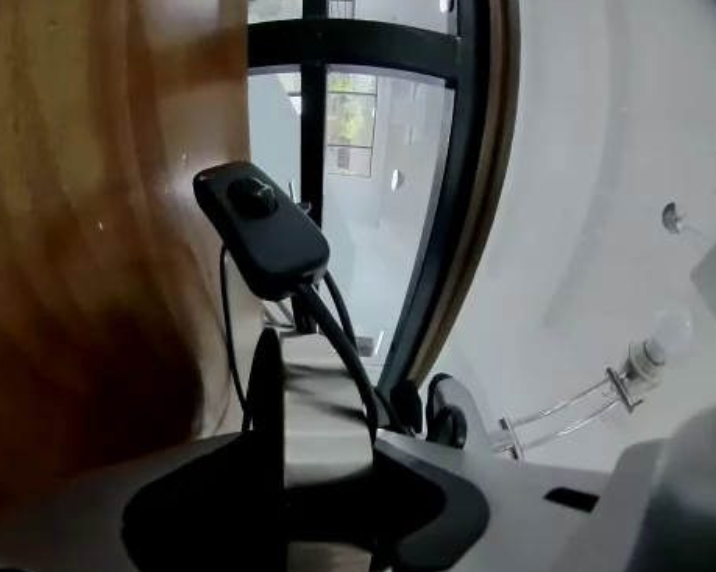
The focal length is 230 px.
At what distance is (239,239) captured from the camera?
87 mm

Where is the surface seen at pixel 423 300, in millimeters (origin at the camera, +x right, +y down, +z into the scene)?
(97, 20, 354)

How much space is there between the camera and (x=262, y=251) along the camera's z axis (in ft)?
0.289

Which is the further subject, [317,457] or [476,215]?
[476,215]

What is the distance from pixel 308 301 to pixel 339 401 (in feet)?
0.133

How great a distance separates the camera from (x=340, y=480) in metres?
0.066

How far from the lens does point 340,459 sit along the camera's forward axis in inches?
2.67

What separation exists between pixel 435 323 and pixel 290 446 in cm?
33.0

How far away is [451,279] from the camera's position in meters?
0.330

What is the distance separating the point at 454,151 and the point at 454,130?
0.082 feet

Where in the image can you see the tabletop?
[5, 234]

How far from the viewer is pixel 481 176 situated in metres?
0.268

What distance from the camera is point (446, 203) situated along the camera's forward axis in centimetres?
29.1

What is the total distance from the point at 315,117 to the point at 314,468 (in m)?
0.315

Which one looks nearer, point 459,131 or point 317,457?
point 317,457

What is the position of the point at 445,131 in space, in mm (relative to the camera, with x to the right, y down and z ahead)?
(111, -187, 268)

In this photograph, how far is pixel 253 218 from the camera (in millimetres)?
94
